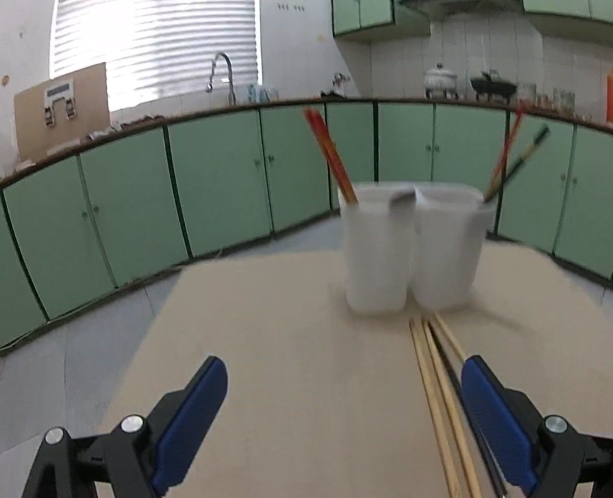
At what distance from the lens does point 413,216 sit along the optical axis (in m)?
0.270

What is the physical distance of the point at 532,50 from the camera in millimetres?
1321

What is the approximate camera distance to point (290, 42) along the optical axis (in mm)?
1996

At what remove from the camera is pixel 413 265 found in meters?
0.310

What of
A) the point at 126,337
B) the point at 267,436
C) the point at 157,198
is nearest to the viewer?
the point at 267,436

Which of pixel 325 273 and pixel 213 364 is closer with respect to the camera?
pixel 213 364

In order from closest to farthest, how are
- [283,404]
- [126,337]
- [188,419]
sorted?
[188,419]
[283,404]
[126,337]

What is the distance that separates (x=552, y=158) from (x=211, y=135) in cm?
164.4

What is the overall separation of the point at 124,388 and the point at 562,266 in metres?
1.775

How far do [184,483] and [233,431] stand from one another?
5.9 centimetres

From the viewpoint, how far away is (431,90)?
5.762ft

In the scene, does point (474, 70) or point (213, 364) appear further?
point (474, 70)

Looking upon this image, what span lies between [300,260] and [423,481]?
33.6 centimetres

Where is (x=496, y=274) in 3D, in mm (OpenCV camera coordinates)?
(253, 30, 365)

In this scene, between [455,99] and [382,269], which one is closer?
[382,269]

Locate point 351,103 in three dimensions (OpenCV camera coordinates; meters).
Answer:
(0.262, -0.939, 1.847)

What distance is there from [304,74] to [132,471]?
253.3cm

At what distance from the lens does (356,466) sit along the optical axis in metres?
0.171

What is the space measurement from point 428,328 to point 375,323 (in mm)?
55

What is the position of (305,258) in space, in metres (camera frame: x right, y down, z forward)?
(-0.001, 0.013, 0.450)

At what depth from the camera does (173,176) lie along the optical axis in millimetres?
1376

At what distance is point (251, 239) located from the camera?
1.724 metres

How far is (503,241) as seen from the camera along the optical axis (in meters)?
1.500
